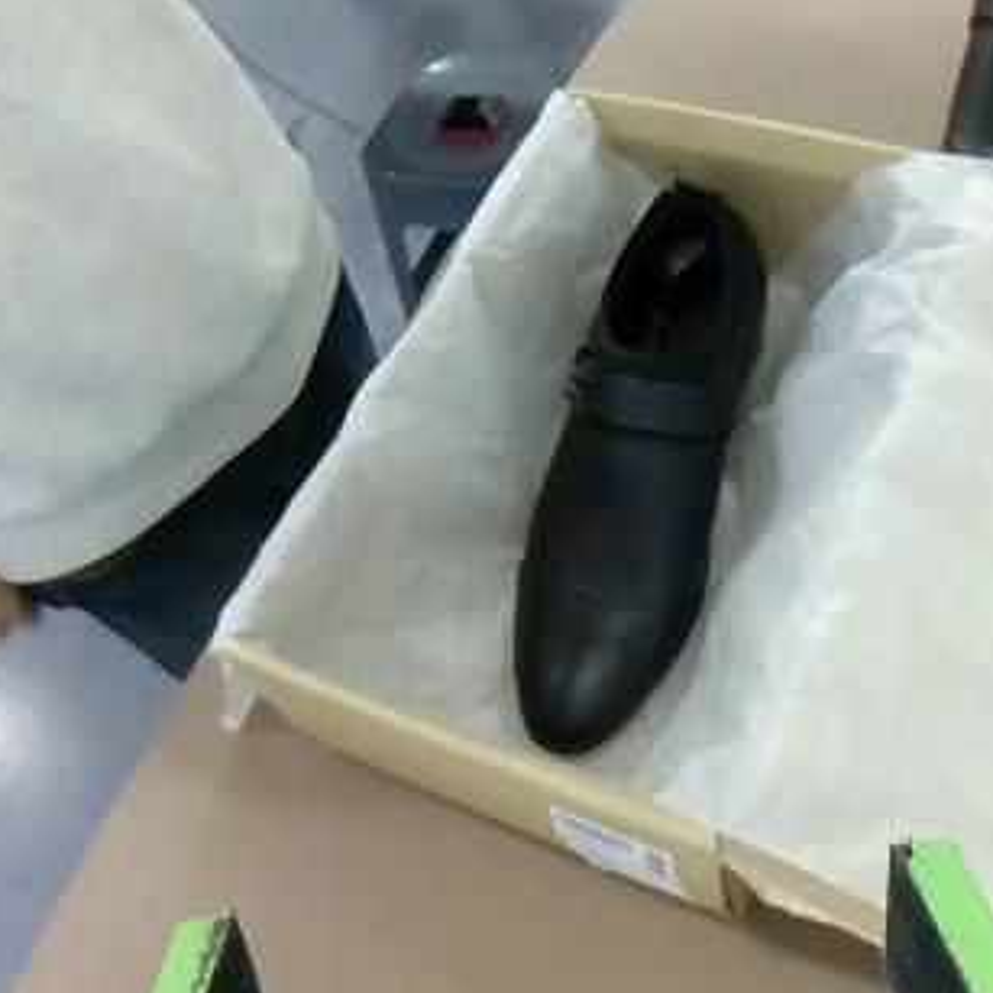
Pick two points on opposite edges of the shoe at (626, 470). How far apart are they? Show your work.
Physical size: about 7.3 cm
Endpoints: (556, 453), (716, 493)
Size in pixels = sqrt((716 - 556)^2 + (493 - 453)^2) = 165 px
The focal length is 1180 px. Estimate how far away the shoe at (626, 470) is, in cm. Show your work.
Depth = focal length * physical size / size in pixels = 1180 * 7.3 / 165 = 52.2 cm
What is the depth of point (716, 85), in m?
0.728
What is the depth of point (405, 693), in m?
0.531
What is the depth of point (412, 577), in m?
0.528
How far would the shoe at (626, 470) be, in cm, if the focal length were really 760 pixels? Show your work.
Depth = focal length * physical size / size in pixels = 760 * 7.3 / 165 = 33.6 cm
